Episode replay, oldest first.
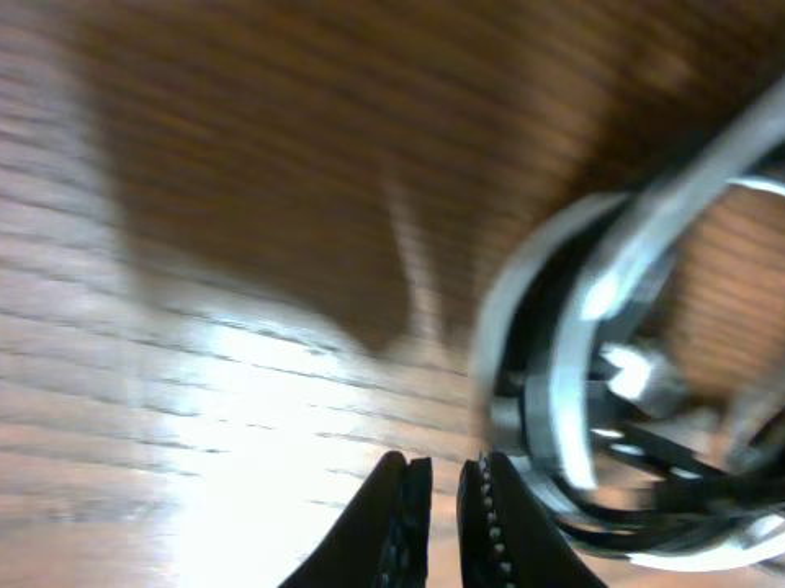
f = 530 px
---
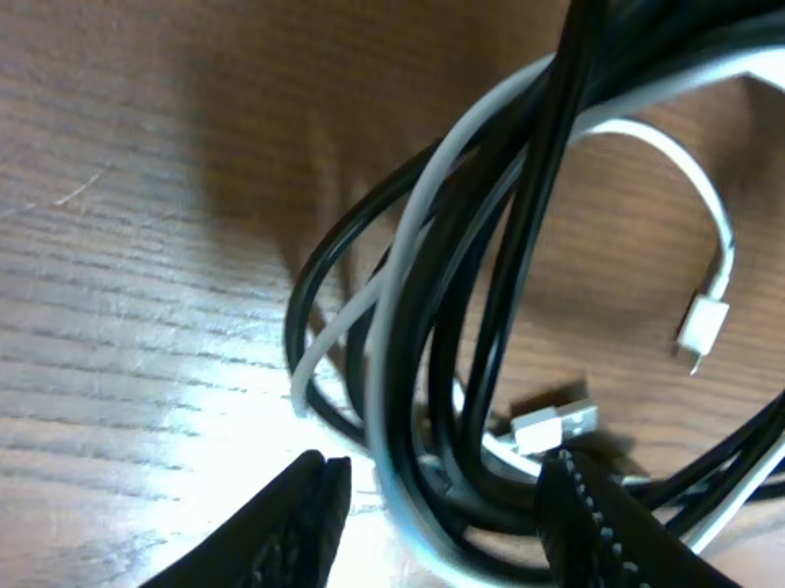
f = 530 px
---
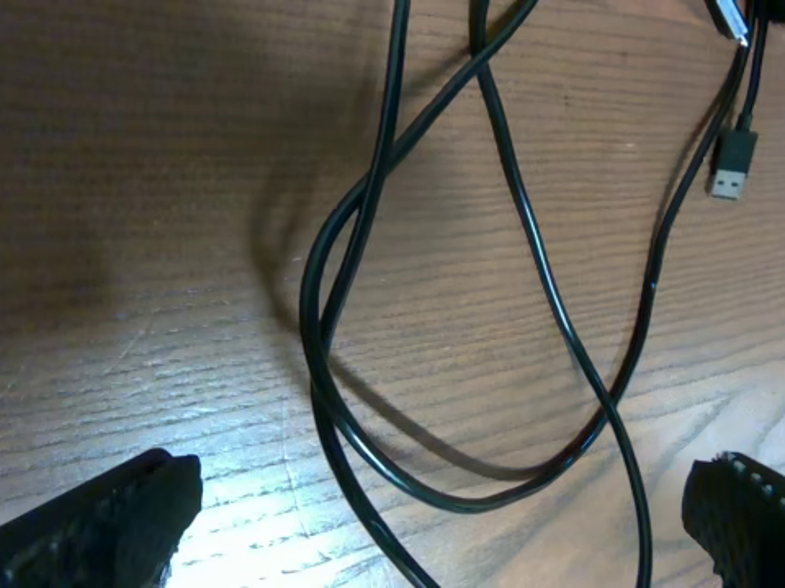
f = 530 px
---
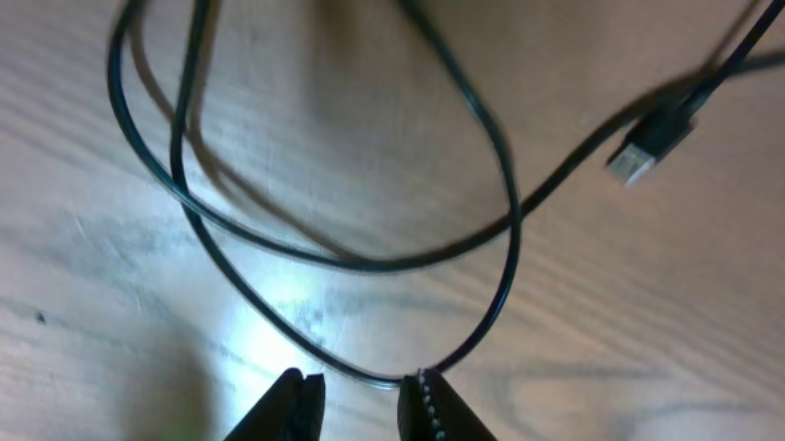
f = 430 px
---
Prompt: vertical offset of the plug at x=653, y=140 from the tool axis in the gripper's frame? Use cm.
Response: up by 3.1 centimeters

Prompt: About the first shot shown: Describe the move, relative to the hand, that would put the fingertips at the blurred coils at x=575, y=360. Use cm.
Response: right by 2.9 centimeters, then up by 0.9 centimeters, then forward by 2.6 centimeters

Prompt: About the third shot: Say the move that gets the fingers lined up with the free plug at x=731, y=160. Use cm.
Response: right by 13.5 centimeters, then up by 2.0 centimeters

